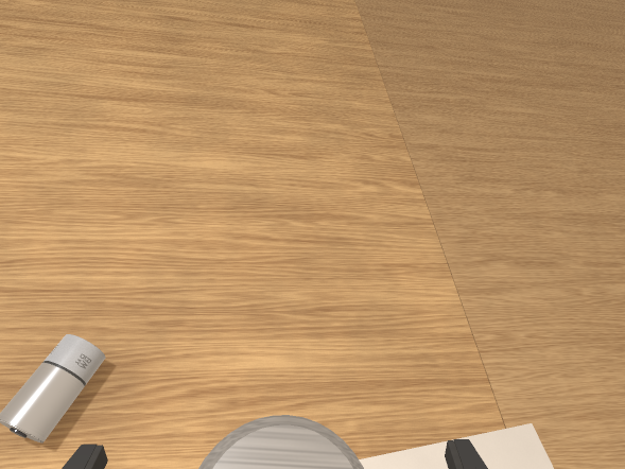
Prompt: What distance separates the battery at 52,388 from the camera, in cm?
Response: 22.6 cm

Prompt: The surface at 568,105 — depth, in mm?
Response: 1978 mm

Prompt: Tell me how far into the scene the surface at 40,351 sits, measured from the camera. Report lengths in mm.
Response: 261 mm

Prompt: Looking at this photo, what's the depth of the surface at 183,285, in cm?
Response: 30.3 cm

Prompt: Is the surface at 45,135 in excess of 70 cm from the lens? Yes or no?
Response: No

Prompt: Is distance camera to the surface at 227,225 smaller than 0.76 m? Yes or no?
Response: Yes

